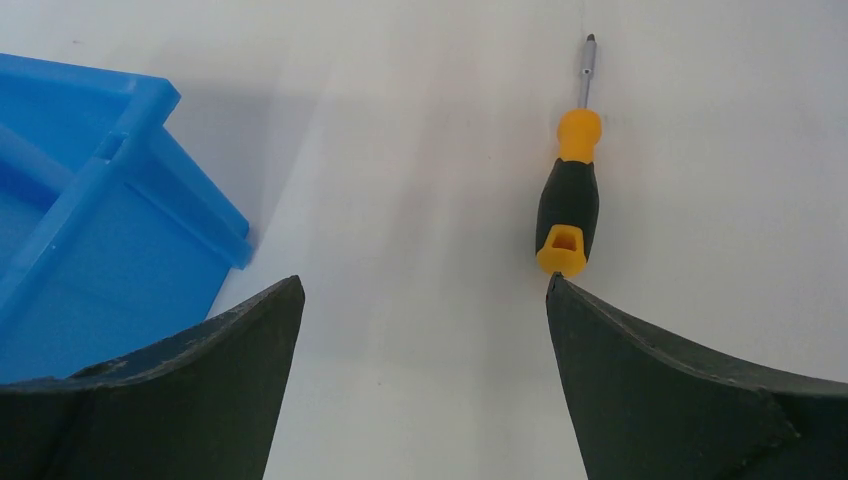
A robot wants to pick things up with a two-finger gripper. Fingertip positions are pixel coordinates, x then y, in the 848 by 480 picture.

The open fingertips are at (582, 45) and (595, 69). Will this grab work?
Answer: No

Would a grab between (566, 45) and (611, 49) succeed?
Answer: Yes

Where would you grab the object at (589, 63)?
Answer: [[557, 60], [618, 69]]

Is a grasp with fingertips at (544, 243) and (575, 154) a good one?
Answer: No

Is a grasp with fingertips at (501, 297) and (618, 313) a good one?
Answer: No

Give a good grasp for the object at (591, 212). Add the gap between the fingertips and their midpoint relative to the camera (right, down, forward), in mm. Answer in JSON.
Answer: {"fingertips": [[523, 190], [610, 204]], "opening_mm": 51, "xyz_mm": [83, -23, 255]}

